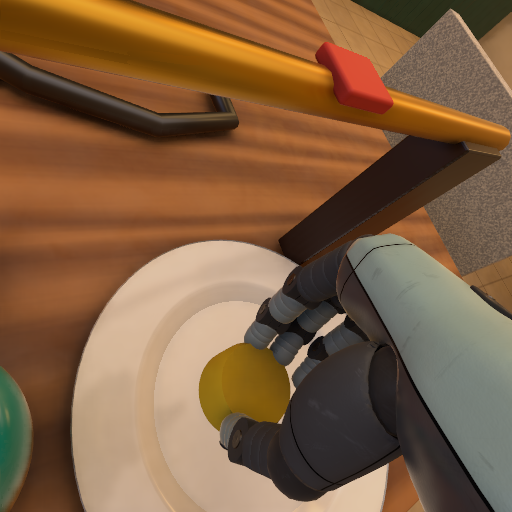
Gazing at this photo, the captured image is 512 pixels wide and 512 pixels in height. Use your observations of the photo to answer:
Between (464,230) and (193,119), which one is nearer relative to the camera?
(193,119)

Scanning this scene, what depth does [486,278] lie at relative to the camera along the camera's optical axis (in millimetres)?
2428

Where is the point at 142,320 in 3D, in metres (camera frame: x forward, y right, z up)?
(0.258, -0.077, -0.044)

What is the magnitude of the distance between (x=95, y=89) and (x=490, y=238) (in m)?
0.726

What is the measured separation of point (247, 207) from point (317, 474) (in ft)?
0.999

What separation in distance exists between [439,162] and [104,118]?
0.886ft

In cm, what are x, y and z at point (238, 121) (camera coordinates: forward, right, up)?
(41.3, -1.9, 14.6)

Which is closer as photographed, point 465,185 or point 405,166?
point 405,166

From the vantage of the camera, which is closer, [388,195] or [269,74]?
[269,74]

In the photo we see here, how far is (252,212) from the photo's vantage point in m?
0.388

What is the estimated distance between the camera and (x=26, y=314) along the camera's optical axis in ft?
0.774

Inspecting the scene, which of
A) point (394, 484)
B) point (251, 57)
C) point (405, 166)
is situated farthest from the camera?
point (394, 484)

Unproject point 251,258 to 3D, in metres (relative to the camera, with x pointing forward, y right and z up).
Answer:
(0.336, -0.004, -0.002)

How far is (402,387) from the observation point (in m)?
0.083

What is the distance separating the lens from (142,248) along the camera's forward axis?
30.1 centimetres

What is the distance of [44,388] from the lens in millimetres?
224

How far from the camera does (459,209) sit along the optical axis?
2.534 feet

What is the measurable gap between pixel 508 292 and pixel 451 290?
292.2 centimetres

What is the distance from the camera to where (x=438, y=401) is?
74 mm

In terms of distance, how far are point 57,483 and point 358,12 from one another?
4.092 metres

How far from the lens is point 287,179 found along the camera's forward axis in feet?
1.461

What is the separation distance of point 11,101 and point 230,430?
295mm

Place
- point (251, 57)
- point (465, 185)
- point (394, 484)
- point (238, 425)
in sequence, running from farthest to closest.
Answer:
point (465, 185)
point (394, 484)
point (238, 425)
point (251, 57)
